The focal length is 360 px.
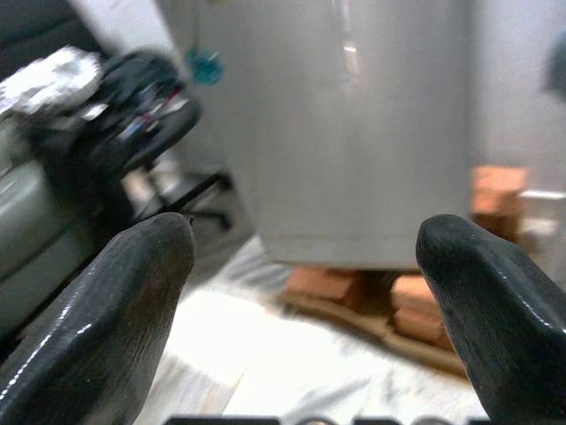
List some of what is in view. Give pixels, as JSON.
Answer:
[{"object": "office chair", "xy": [173, 129]}]

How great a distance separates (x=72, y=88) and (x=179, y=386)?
2.846ft

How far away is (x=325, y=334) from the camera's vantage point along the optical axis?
3.094 ft

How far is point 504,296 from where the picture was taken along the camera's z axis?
0.07m

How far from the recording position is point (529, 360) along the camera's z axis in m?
0.06

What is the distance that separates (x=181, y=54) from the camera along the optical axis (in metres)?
0.64

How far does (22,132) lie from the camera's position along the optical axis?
0.99 m

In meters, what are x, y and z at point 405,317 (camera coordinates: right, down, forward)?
(0.271, 0.234, 0.808)

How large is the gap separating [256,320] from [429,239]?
996mm

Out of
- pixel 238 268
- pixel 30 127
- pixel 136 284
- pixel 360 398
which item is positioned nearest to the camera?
pixel 136 284

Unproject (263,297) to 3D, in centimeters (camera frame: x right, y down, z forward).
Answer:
(-6.6, 25.5, 108.9)

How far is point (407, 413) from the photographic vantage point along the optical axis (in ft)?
2.50

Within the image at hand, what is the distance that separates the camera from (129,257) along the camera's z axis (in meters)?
0.07

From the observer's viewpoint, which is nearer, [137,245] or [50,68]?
[137,245]

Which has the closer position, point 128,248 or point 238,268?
point 128,248

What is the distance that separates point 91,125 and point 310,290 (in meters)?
0.77

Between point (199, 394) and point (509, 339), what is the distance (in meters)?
0.99

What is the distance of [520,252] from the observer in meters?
0.07
